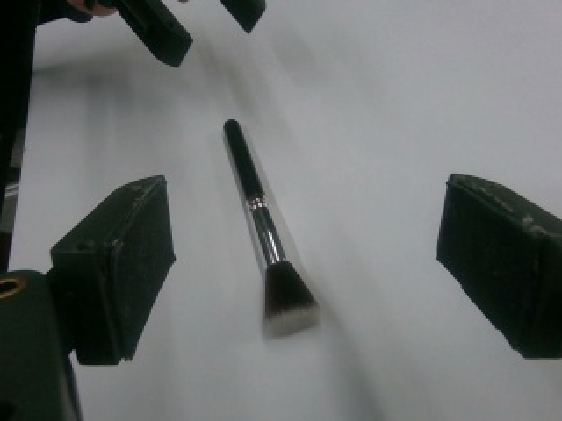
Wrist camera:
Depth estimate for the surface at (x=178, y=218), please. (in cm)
22.2 centimetres.
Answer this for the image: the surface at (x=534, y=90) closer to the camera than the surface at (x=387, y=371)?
No.
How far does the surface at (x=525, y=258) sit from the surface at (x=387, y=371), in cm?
10.2 centimetres.
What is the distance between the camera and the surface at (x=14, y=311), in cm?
6.3 centimetres.
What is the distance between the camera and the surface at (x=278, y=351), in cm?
16.9 centimetres.
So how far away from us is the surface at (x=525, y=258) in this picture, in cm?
7.5 centimetres.
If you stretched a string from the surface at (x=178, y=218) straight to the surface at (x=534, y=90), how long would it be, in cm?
24.9 centimetres.
